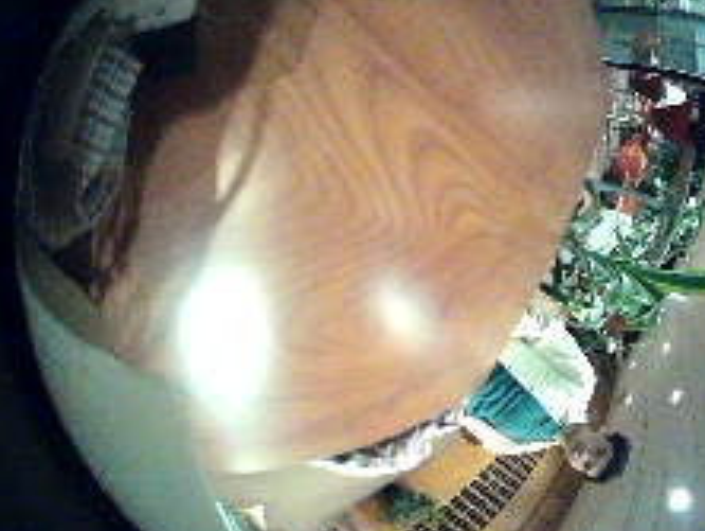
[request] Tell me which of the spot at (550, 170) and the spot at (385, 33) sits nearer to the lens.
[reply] spot at (385, 33)
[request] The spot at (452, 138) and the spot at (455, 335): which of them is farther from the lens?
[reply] spot at (455, 335)
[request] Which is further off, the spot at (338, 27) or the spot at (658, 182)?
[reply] spot at (658, 182)
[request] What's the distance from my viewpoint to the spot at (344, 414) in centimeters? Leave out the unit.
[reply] 19.2
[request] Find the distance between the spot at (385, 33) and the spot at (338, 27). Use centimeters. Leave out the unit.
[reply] 2.2
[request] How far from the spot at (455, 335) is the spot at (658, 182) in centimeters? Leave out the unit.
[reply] 456.2
